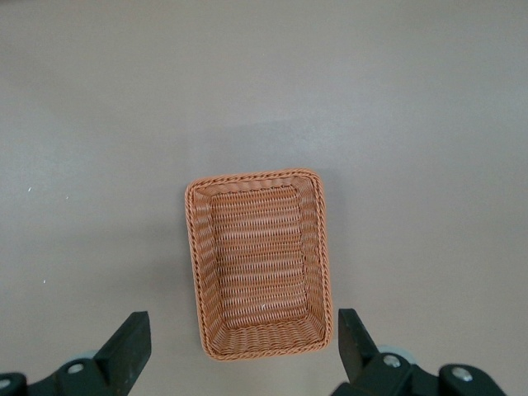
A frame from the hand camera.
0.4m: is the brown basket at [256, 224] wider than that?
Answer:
Nope
